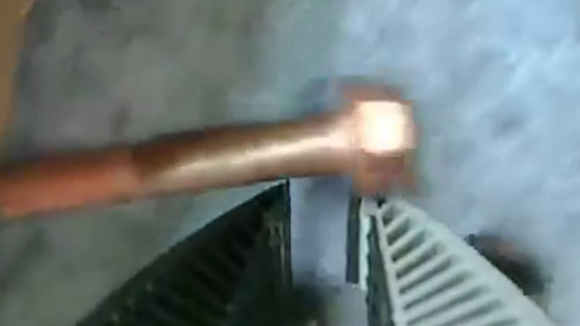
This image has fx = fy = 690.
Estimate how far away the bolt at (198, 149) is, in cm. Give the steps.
Actual span ≈ 6.5 cm
Edges: (21, 160), (415, 136)
Span in the image = √((415 - 21)² + (160 - 136)²) = 395 px
Depth = focal length · actual span / span in the image = 690 · 6.5 / 395 = 11.4 cm
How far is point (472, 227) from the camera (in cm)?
11.8
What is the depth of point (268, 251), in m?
0.111
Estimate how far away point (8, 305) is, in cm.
12.9
